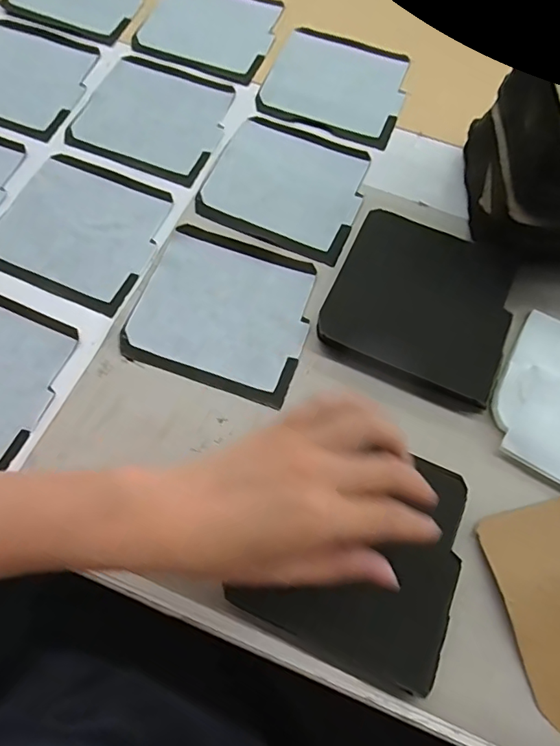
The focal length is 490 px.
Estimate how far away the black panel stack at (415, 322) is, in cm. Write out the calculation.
Opposite edges: (338, 272), (506, 340)
True span ≈ 14.3 cm
Apparent span = √((506 - 338)² + (340 - 272)²) = 181 px
Depth = focal length × true span / apparent span = 490 × 14.3 / 181 = 38.7 cm
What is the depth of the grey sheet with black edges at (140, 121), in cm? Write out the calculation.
Opposite edges: (91, 95), (219, 141)
True span ≈ 13.0 cm
Apparent span = √((219 - 91)² + (141 - 95)²) = 136 px
Depth = focal length × true span / apparent span = 490 × 13.0 / 136 = 46.8 cm
